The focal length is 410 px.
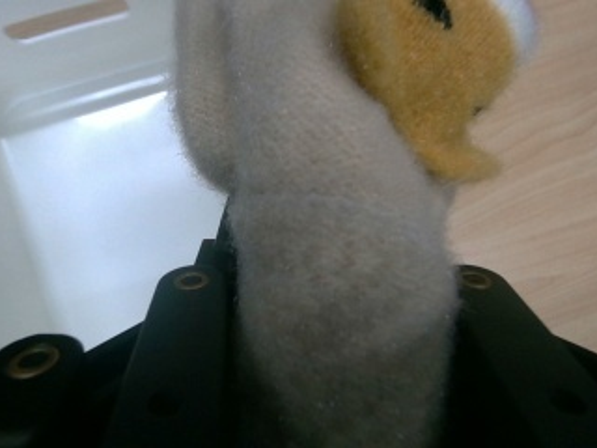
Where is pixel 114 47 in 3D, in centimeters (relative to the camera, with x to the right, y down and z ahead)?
(-12.8, -12.3, 27.7)

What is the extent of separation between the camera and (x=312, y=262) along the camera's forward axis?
0.067 m

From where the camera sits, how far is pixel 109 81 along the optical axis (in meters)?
0.293

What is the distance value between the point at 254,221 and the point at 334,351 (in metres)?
0.026

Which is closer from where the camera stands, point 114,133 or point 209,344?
point 209,344

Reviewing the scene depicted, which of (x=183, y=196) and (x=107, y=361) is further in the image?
(x=183, y=196)

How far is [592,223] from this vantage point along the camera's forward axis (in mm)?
346

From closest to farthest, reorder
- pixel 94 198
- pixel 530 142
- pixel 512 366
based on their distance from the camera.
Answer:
pixel 512 366 → pixel 94 198 → pixel 530 142

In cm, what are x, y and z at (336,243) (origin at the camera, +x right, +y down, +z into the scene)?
(0.6, 0.3, 6.7)

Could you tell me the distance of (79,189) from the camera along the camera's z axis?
29.2cm

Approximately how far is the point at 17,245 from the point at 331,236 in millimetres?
294

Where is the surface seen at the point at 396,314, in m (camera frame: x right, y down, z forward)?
(0.016, 0.015, 0.067)

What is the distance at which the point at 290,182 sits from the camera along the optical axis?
0.230ft

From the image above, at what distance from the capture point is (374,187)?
0.230 ft

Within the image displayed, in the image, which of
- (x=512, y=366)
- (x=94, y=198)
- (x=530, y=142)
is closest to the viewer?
(x=512, y=366)

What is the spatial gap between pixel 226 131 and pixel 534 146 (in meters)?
0.337

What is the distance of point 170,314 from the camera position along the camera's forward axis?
0.229ft

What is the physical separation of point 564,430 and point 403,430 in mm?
24

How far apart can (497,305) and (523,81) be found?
33.2 centimetres

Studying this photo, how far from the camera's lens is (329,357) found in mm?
66

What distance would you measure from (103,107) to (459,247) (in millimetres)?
296

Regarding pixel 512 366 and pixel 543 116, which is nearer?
pixel 512 366

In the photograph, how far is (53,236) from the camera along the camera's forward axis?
289 millimetres
